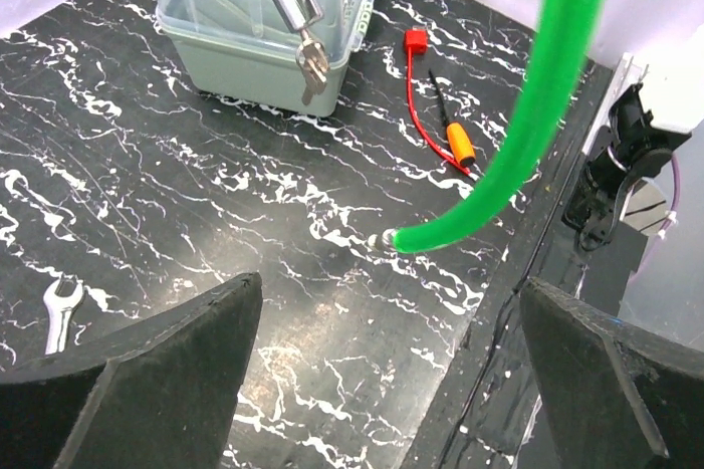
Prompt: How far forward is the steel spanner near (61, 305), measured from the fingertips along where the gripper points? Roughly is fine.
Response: 5 inches

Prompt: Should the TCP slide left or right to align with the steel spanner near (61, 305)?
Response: left

